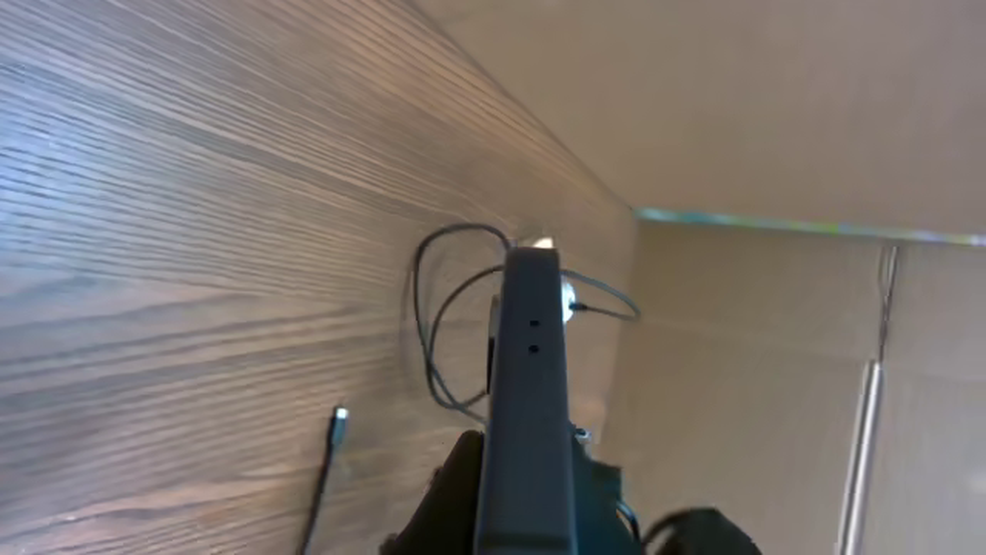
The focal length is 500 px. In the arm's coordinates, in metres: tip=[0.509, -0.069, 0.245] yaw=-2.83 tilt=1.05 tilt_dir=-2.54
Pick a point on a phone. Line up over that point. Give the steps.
Phone: pixel (529, 370)
Going straight down, the gripper lands at: (8, 288)
Error right in the picture ≈ 0.000 m
Error up in the picture ≈ 0.019 m (as if seen from straight overhead; perspective puts the point's pixel below the landing spot)
Picture right, in the arm's axes = (cos(yaw), sin(yaw)) = (cos(-2.83), sin(-2.83)) = (-0.952, -0.307)
Picture up, in the arm's axes = (-sin(yaw), cos(yaw)) = (0.307, -0.952)
Move = error right × picture right + error up × picture up = 0.000 × (-0.952, -0.307) + 0.019 × (0.307, -0.952) = (0.006, -0.018) m
Goal = tip + move = (0.509, -0.069) + (0.006, -0.018) = (0.515, -0.087) m
Distance to move = √(0.006² + (-0.018)²) = 0.019 m
Lined up before the move (within 0.02 m)? 0.019 < 0.02, so yes
